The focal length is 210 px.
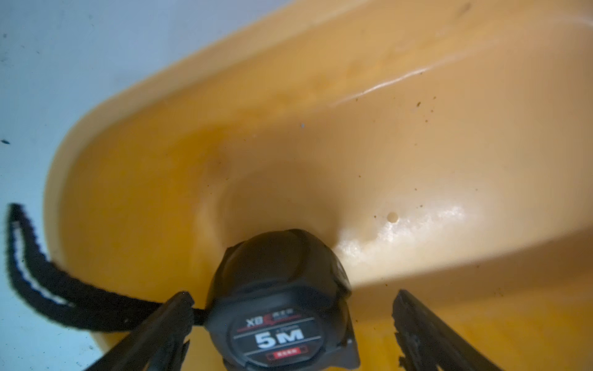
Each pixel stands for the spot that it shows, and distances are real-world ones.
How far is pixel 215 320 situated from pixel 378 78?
0.133m

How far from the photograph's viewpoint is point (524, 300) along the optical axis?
0.115m

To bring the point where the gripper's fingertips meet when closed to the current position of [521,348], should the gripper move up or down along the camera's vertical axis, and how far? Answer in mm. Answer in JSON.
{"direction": "down", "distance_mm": 26}

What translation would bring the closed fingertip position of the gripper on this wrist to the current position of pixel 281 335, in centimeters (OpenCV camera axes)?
(-0.6, 1.6, 0.1)

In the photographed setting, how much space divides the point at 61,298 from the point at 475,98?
0.586ft

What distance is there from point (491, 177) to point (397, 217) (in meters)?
0.049

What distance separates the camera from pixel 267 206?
12.4 cm

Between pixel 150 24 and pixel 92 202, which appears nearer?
pixel 92 202

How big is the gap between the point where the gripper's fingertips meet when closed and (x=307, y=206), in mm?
46

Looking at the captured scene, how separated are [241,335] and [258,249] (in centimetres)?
3.7

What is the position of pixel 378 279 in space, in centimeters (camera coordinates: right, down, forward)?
(5.3, 5.6, 12.9)

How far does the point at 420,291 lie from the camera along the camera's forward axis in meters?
0.127

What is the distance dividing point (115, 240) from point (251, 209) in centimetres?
6.3

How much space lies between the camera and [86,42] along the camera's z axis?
0.113 m

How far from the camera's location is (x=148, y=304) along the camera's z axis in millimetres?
84

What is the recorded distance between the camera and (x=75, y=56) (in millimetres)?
116

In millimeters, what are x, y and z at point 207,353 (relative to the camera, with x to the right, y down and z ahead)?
(-44, 83, 108)

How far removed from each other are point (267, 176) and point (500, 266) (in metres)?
0.141

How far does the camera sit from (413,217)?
11.6cm

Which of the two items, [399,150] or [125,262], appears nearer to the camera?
[125,262]

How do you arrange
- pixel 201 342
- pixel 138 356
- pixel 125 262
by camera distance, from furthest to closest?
pixel 201 342
pixel 125 262
pixel 138 356

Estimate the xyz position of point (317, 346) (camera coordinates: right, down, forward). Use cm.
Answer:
(1.1, 7.1, 9.7)

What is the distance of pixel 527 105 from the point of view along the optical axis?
9.6cm

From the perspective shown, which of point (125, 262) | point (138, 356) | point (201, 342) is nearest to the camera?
point (138, 356)

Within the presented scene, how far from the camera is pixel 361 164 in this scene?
0.112 meters

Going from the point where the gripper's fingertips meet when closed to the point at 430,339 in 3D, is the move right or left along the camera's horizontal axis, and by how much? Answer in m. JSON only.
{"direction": "right", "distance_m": 0.048}

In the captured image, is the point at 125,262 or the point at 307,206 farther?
the point at 307,206
